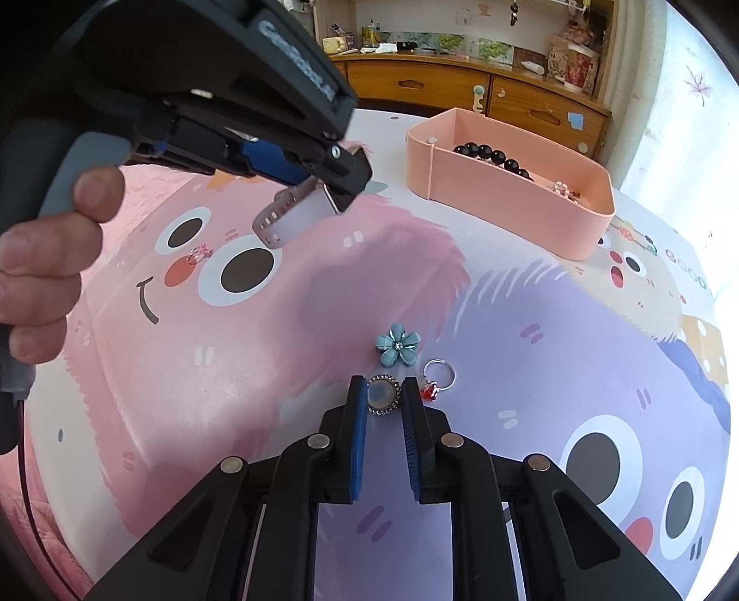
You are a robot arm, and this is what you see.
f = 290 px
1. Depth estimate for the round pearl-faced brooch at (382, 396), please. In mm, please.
approximately 131 millimeters
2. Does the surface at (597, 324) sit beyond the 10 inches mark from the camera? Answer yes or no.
no
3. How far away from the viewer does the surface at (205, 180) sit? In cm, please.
approximately 27.6 centimeters
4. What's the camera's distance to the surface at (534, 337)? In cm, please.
approximately 14.5 centimeters
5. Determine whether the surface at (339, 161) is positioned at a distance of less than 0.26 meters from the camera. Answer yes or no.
yes
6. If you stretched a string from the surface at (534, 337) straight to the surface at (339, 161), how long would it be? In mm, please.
approximately 136 millimeters
